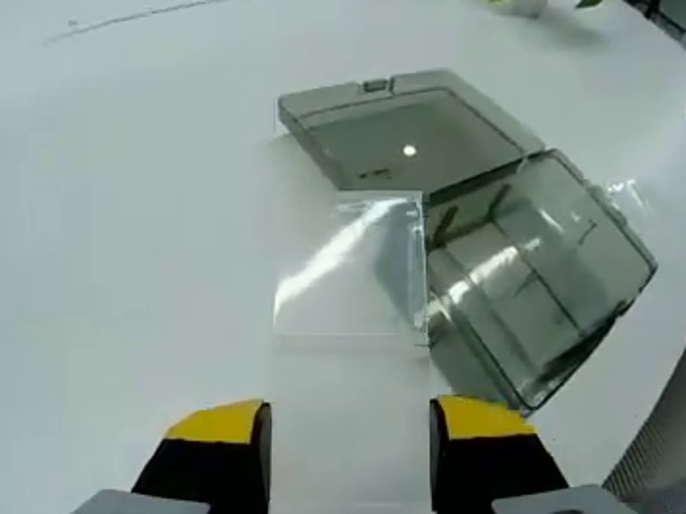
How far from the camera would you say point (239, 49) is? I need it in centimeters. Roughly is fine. 34 centimeters
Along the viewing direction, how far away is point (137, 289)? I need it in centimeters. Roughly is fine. 20 centimeters
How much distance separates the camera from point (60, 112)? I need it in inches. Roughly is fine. 10 inches
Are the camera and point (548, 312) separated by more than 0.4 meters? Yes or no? no
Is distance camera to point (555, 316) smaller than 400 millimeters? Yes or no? yes
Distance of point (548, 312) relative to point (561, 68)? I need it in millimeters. 415 millimeters
